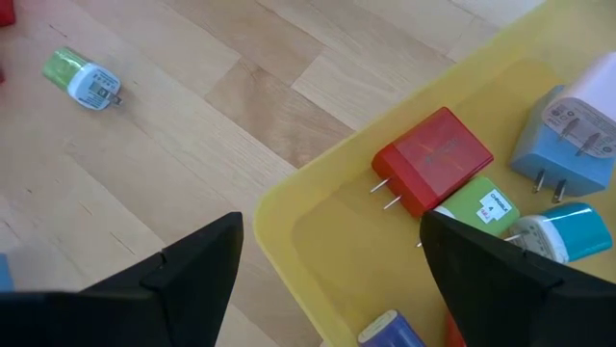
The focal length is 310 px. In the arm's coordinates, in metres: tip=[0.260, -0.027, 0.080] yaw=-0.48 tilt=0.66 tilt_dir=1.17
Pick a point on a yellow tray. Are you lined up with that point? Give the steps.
Yellow tray: pixel (318, 226)
Spot straight below the gripper: (334, 246)
Offset right in the image ~ -0.010 m
Offset up in the image ~ 0.013 m
Image right, in the arm's axes = (cos(yaw), sin(yaw)) = (cos(-0.48), sin(-0.48)) = (0.887, -0.462)
Image up, in the arm's axes = (-sin(yaw), cos(yaw)) = (0.462, 0.887)
Move = offset right * image right + offset up * image up = -0.010 * (0.887, -0.462) + 0.013 * (0.462, 0.887) = (-0.003, 0.016) m
Target = tip + move = (0.260, -0.027) + (-0.003, 0.016) = (0.257, -0.011) m
Length of the move = sqrt((-0.003)**2 + 0.016**2) = 0.016 m
Lined up (within 0.02 m)? 0.016 < 0.02, so yes
